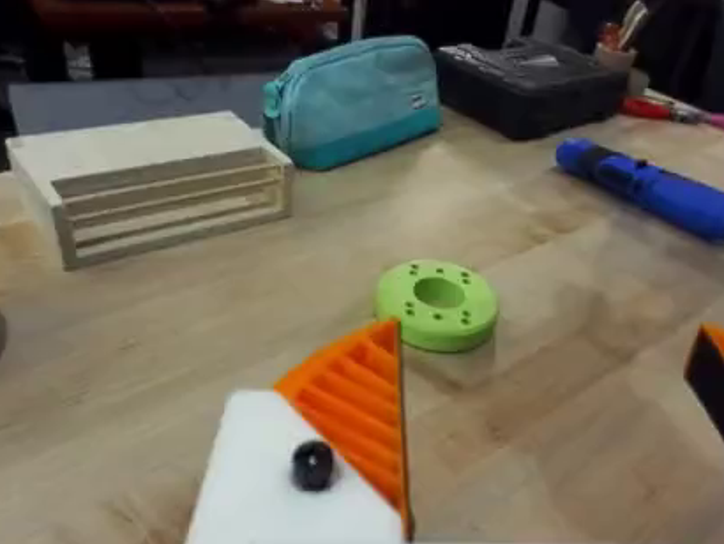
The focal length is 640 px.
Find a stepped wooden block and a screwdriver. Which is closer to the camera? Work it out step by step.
Stepped wooden block: at (136, 188), depth ≈ 47.7 cm
Screwdriver: at (701, 209), depth ≈ 60.8 cm
Comparison: 47.7 < 60.8
Closer to the camera: stepped wooden block
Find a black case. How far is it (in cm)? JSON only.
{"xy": [532, 87], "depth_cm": 73.6}
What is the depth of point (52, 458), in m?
0.330
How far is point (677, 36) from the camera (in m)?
1.596
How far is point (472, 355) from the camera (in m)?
0.442
